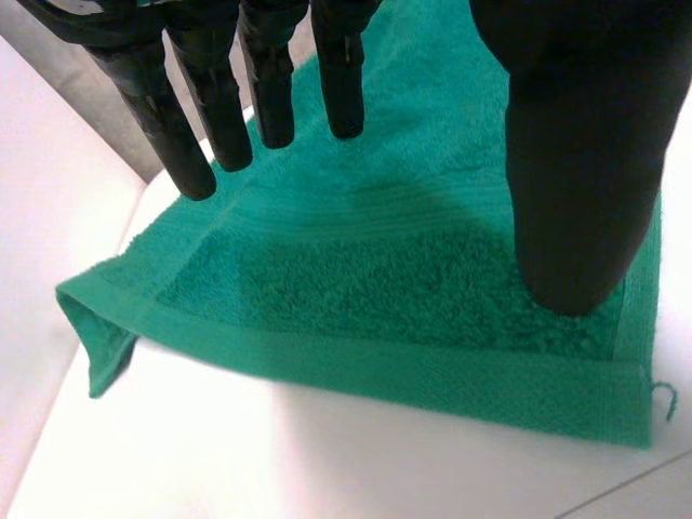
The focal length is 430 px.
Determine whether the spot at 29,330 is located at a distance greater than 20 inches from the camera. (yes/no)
no
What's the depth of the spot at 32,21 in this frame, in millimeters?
The spot at 32,21 sits about 455 millimeters away.
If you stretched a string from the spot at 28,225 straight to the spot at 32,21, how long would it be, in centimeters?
Looks like 28.0 centimeters.
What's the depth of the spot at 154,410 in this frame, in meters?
0.194 meters from the camera.
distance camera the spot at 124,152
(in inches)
21.3 inches or so.
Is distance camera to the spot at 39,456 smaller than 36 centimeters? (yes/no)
yes
